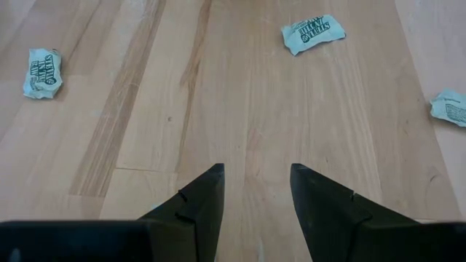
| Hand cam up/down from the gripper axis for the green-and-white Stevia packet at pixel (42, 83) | Up |
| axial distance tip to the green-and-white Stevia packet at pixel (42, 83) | 10 cm |
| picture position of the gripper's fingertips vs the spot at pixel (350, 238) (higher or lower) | Higher |
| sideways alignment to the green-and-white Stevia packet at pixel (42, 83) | Left by 17 cm |
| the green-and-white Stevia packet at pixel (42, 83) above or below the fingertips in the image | Above |
